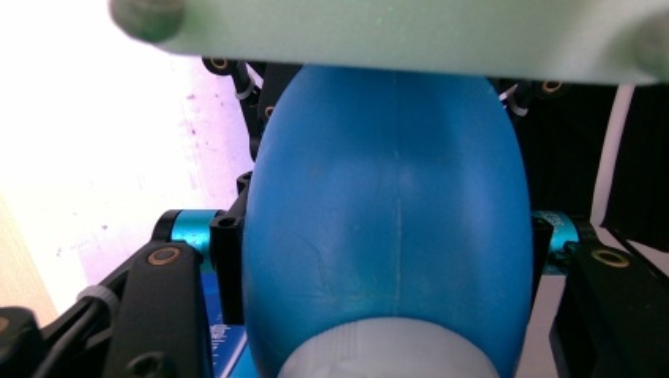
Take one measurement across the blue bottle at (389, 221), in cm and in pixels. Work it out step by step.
Actual size ≈ 5.7 cm
Opposite edges: (246, 221), (529, 221)
Size in pixels = 529 - 246 = 283 px
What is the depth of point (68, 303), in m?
0.394
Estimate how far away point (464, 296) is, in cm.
6.0
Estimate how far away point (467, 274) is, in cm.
6.0
